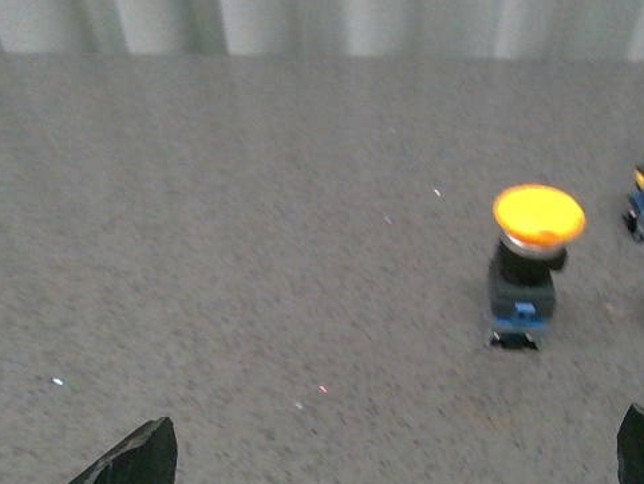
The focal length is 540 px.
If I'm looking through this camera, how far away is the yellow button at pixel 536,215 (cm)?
23.6 centimeters from the camera.
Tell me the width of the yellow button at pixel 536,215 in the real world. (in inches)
Looks like 1.5 inches.
